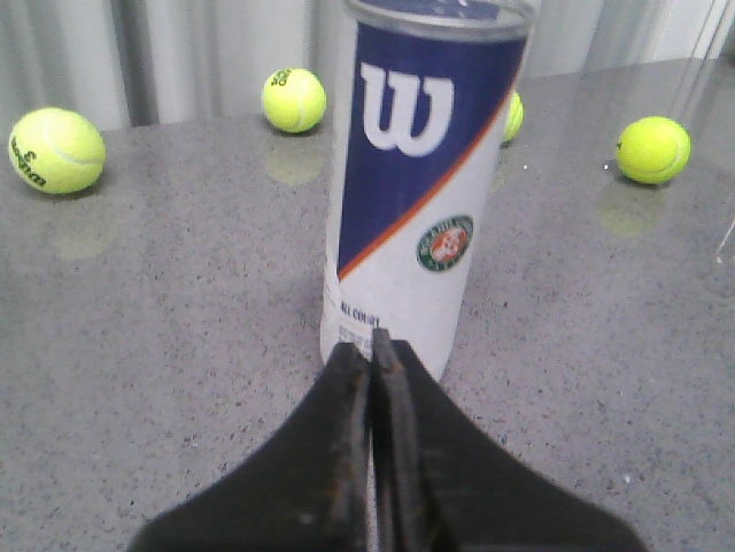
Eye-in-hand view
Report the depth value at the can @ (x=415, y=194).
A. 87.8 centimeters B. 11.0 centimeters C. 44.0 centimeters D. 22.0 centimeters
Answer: D.
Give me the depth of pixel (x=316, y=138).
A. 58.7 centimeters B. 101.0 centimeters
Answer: A.
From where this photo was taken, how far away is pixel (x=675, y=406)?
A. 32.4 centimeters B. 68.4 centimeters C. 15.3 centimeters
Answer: A.
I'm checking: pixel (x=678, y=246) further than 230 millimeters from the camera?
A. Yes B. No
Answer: A.
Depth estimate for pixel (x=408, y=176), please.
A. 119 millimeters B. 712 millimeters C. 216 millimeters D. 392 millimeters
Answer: C.
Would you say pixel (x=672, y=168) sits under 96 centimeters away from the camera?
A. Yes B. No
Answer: A.
